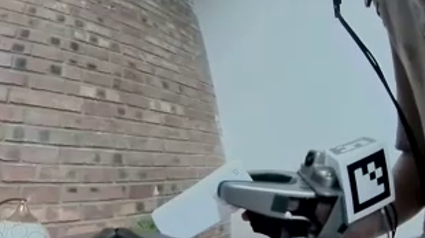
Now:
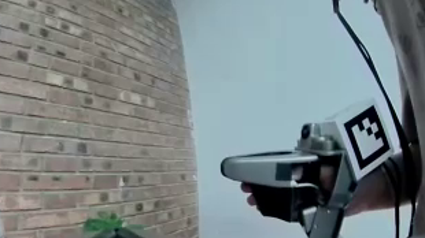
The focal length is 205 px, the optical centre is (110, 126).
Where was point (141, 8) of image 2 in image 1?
[164, 17]
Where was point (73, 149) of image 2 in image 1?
[109, 160]
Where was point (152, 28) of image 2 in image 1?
[176, 35]
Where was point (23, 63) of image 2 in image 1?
[57, 77]
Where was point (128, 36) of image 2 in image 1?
[153, 45]
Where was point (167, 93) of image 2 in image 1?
[195, 100]
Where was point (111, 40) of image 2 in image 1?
[138, 50]
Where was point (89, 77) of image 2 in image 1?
[120, 87]
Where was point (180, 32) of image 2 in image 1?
[202, 37]
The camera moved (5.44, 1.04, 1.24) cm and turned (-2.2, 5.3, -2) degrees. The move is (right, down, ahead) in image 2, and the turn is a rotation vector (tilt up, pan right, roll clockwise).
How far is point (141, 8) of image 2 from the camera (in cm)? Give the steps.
In image 1: (164, 17)
Lens distortion: too large to triangulate
Depth by eye ≈ 111.6 cm
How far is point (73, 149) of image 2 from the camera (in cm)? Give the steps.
In image 1: (109, 160)
Lens distortion: small
With the camera's turn undone = (109, 160) rotated by (2.2, -5.3, 2) degrees = (89, 152)
Shift in x = 89 - 73 = 16 px
Pixels from centre = 89 - 110 = -21 px
Depth = (focal length * move right - pixels from centre * move ahead) / shift = (205 * 5.44 - (-21) * 1.24) / 16 = (1115.2 - (-26.04)) / 16 = 1141.24 / 16 = 71.3 cm
